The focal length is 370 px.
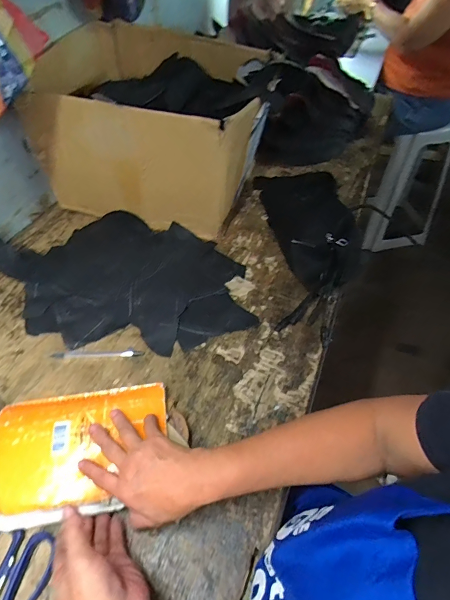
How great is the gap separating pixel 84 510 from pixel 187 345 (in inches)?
9.92

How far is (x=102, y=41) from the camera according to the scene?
2.532ft

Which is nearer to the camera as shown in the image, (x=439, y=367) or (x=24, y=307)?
(x=24, y=307)

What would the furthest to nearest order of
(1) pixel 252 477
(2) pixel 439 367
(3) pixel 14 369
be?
(2) pixel 439 367
(3) pixel 14 369
(1) pixel 252 477

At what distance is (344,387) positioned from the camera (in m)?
1.50

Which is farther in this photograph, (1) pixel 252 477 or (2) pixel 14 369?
(2) pixel 14 369

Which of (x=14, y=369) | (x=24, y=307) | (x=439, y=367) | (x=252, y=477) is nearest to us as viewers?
(x=252, y=477)

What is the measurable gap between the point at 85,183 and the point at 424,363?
1375 mm

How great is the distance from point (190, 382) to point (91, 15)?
0.75 m

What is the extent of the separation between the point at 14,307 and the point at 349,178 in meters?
0.72

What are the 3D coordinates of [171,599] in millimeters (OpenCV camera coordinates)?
(-55, 305, 373)

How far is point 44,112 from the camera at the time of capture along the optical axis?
604 millimetres

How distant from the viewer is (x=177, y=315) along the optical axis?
59.3cm

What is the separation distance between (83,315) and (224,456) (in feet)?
1.13

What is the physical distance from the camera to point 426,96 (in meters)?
1.22

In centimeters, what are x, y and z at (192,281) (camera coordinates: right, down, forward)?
(-5.6, -3.1, 63.3)

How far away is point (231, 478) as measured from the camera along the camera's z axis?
1.162 ft

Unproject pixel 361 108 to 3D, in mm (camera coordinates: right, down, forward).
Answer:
(326, -455, 872)

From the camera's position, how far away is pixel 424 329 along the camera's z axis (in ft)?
4.73

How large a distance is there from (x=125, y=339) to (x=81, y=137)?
33.6 centimetres

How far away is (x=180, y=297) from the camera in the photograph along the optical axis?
612 mm

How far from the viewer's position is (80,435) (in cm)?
43.1

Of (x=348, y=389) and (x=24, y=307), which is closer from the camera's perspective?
(x=24, y=307)
